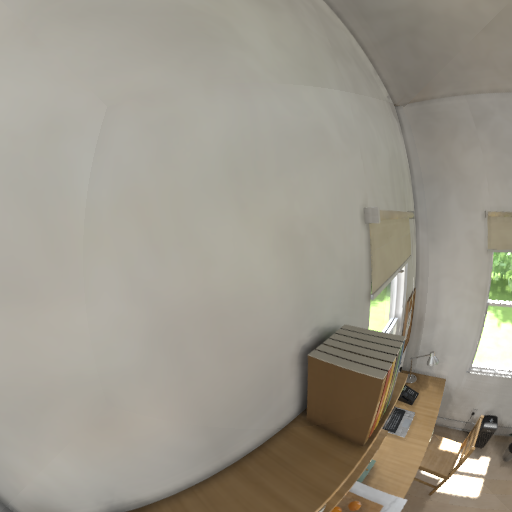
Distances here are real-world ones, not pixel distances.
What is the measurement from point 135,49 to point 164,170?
0.244 meters

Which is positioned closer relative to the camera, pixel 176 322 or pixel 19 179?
pixel 19 179

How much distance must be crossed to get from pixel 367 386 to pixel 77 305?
51.7cm

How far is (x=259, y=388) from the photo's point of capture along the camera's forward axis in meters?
0.421

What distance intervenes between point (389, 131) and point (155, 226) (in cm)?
164.5

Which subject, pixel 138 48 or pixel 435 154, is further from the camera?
pixel 435 154

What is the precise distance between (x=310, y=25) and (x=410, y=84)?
4.773ft

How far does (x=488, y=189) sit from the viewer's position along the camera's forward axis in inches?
42.64

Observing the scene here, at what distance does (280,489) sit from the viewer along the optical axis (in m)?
0.286

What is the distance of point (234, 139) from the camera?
35.9cm

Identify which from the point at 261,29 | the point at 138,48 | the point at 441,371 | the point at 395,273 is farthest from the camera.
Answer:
the point at 441,371

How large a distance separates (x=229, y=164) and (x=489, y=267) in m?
2.316

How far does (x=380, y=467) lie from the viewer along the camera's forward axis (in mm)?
885

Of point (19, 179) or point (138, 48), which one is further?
point (138, 48)

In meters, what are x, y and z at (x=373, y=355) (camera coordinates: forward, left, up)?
(0.410, -0.263, -0.223)

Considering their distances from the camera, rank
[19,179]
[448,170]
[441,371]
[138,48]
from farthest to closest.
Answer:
[441,371]
[448,170]
[138,48]
[19,179]

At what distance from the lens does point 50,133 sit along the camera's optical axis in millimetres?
163

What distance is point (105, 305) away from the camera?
0.235m

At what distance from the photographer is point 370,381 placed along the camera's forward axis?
34.9 centimetres

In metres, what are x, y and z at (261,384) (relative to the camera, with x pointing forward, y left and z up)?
(0.425, -0.012, -0.280)

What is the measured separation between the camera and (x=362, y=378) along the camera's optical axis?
363 mm

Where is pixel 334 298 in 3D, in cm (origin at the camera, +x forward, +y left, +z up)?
(60.6, -22.9, -12.4)

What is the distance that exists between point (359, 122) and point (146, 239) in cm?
96.8
